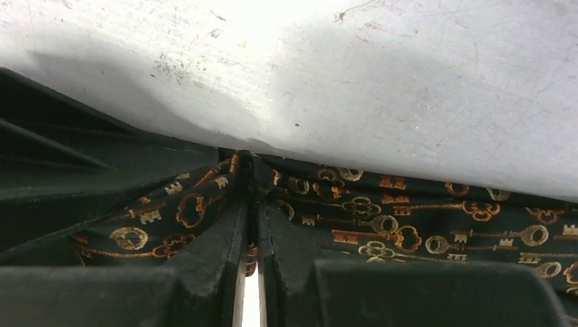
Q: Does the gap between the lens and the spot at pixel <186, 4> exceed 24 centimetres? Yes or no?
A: No.
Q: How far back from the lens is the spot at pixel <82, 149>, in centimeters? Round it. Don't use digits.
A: Twelve centimetres.
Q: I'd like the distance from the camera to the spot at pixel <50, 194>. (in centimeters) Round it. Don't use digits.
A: Nine centimetres.
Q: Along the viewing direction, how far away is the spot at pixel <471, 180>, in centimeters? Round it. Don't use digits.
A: Thirteen centimetres.
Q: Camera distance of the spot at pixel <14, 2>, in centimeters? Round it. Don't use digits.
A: Twelve centimetres.
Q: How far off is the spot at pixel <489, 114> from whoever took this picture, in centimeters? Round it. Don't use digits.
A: Twelve centimetres.
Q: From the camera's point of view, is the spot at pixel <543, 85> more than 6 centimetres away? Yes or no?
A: Yes.
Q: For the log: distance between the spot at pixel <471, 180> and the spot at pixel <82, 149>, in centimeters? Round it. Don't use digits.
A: Thirteen centimetres.
